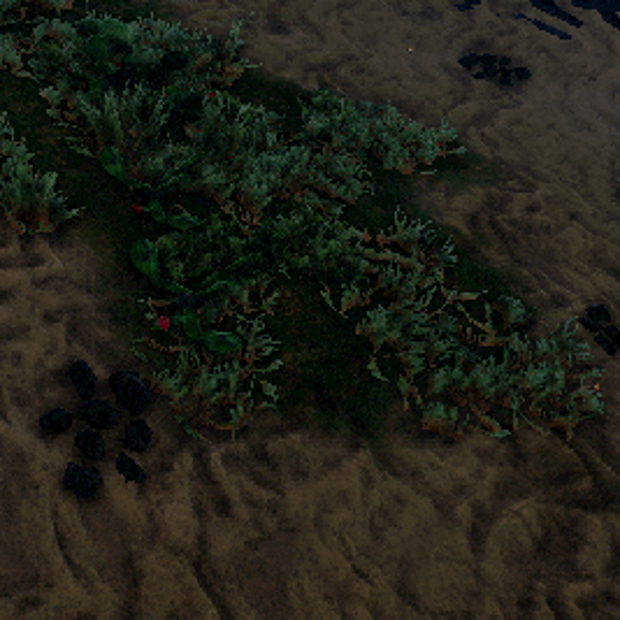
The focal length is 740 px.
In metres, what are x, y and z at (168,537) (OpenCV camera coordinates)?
(-0.51, 0.77, 2.67)

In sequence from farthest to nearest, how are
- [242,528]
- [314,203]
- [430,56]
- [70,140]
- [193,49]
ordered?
[430,56] > [193,49] > [314,203] > [70,140] > [242,528]

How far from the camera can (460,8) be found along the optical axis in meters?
8.01

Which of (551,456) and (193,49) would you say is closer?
(551,456)

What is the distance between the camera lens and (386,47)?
7.06m

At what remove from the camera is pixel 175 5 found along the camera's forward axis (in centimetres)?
631

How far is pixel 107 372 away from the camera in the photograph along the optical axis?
3084 mm

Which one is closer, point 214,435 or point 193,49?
point 214,435

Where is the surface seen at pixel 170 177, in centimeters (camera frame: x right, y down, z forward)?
(-78, -74, 400)

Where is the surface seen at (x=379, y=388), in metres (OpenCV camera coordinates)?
(0.29, 0.34, 3.65)

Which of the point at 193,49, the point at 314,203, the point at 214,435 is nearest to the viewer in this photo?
the point at 214,435

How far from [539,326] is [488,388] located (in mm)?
883

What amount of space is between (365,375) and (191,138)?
201cm

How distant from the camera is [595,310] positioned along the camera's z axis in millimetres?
4835

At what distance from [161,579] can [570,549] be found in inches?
68.2

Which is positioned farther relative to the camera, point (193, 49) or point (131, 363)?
point (193, 49)

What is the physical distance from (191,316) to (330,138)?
2.62 metres

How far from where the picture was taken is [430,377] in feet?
12.5

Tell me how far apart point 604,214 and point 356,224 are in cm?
228

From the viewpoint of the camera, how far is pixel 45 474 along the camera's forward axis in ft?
8.58

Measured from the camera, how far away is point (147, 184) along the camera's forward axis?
3.93 metres

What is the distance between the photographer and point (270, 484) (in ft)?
10.0

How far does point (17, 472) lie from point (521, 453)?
2249 millimetres
